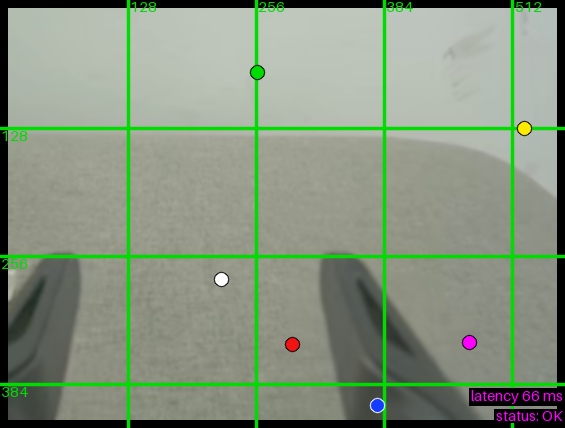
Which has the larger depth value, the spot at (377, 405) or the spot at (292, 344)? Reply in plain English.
The spot at (292, 344).
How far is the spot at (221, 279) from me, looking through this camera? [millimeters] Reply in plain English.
Somewhere near 300 mm.
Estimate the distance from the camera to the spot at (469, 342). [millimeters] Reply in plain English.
About 294 mm.
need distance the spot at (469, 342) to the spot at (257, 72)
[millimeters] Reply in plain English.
Straight line: 390 mm.
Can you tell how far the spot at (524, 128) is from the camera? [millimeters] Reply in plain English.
Close to 694 mm.
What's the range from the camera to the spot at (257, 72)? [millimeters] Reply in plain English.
The camera is 609 mm from the spot at (257, 72).
